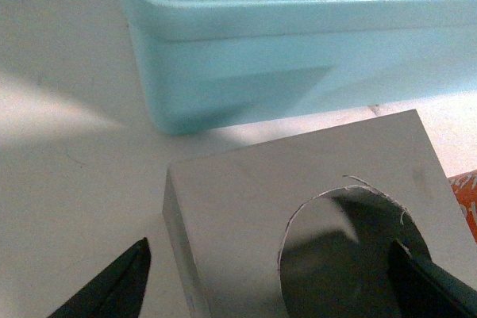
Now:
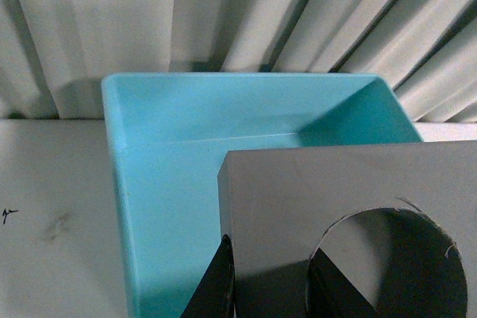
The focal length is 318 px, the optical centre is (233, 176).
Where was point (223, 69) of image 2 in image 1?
out of view
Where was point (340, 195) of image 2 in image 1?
moved
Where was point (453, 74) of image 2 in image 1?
out of view
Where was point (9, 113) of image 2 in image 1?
out of view
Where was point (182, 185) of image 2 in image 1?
out of view
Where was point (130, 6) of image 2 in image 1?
out of view
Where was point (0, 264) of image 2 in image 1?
out of view
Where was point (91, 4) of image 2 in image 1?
out of view
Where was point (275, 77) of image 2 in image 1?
out of view
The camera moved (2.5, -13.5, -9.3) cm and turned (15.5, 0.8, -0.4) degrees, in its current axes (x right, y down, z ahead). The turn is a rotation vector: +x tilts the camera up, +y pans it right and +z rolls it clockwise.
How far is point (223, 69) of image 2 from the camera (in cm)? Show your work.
Match in image 1: out of view, so can't triangulate
Depth by eye ~ 32.9 cm
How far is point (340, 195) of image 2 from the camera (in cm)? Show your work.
Match in image 1: it moved, so can't triangulate
Depth by eye ~ 9.1 cm
